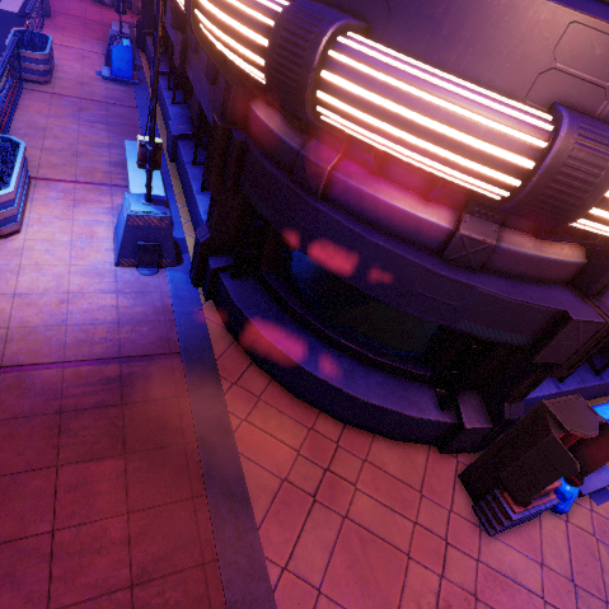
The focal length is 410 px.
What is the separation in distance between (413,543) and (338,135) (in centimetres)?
502

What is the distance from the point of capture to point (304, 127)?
4.84 m

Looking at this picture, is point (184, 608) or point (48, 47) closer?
point (184, 608)

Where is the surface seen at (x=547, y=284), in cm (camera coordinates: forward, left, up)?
(490, -295, 25)

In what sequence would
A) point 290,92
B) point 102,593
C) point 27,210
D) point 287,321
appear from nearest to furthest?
1. point 290,92
2. point 102,593
3. point 287,321
4. point 27,210

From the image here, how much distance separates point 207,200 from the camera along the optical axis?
8.45m

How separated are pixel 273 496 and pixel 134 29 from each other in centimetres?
2255

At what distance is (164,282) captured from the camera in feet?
24.1

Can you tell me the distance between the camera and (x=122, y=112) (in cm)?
1211

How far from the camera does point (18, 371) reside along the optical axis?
5.35 metres

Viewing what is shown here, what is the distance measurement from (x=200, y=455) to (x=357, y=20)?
5.02m

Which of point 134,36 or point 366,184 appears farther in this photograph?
point 134,36

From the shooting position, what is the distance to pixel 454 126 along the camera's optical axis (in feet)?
10.2

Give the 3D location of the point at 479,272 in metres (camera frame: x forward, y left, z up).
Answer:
(4.61, -2.00, 0.37)

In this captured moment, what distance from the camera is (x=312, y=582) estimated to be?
15.0ft

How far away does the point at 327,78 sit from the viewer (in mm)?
3343

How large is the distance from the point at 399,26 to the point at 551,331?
11.9 ft

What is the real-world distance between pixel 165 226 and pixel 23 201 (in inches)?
111

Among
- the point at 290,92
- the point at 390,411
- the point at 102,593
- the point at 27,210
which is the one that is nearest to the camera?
the point at 290,92

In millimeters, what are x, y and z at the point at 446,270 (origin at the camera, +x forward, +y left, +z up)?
(4420, -1557, 382)

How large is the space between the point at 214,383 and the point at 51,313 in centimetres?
268

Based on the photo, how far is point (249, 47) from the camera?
379cm

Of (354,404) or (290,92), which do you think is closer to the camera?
(290,92)
